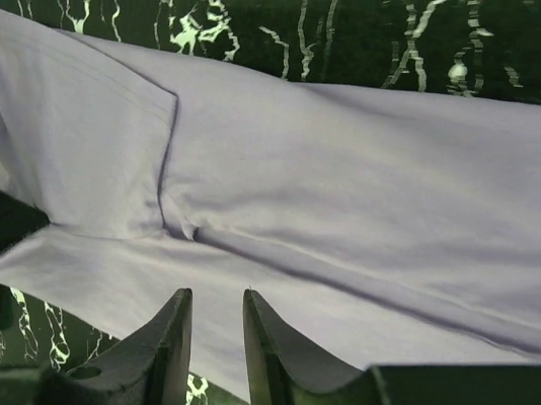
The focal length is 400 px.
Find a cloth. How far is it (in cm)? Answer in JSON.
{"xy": [377, 212], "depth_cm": 23.0}
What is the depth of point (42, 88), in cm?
31.8
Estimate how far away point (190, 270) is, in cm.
28.7
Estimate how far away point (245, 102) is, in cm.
24.6
